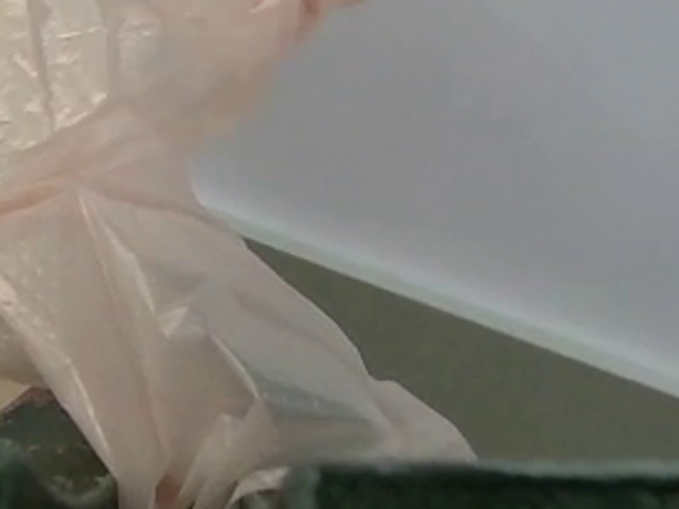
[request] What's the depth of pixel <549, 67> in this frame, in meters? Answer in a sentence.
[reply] It's about 0.747 m away.
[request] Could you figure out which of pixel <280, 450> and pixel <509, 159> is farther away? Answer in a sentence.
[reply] Pixel <509, 159> is more distant.
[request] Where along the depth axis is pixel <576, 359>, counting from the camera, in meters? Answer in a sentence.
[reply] The camera is 0.870 m from pixel <576, 359>.
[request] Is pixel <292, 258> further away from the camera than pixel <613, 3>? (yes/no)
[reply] yes
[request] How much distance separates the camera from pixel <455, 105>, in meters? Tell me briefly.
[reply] Roughly 0.794 m.
